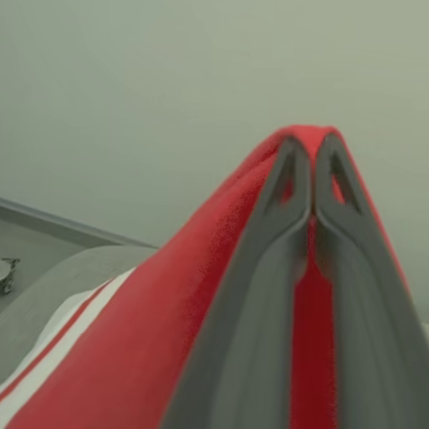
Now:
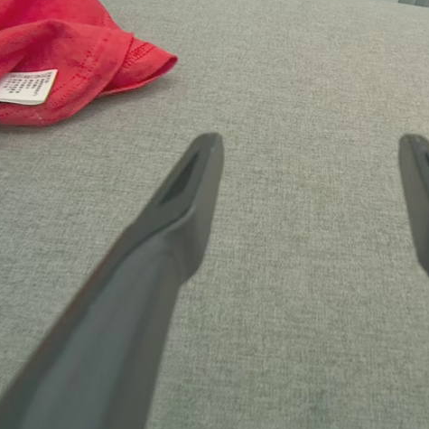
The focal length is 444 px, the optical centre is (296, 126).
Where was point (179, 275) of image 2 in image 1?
moved
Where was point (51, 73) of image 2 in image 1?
out of view
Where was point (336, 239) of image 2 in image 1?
out of view
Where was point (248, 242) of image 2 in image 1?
out of view
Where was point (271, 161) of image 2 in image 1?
out of view
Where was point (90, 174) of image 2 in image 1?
out of view
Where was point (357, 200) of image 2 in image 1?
out of view
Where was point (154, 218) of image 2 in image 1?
moved
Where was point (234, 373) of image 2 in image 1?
out of view
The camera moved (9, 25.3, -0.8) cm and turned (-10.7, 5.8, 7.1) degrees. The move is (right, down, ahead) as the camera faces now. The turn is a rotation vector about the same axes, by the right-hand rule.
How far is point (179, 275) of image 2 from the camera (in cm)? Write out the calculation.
Match in image 1: it moved, so can't triangulate
Depth ≈ 8.2 cm
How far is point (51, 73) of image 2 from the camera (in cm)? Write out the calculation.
Match in image 1: out of view, so can't triangulate
Depth ≈ 22.3 cm
